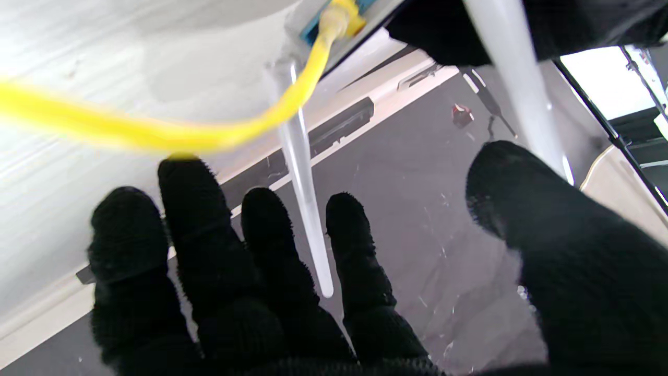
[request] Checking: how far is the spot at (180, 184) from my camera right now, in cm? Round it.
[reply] 9
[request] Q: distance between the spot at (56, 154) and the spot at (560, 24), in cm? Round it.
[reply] 27
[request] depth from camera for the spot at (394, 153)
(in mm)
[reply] 611
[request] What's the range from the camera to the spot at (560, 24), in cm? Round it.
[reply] 12
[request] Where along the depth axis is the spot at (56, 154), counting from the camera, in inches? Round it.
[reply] 7
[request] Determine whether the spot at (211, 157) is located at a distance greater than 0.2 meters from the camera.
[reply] Yes.
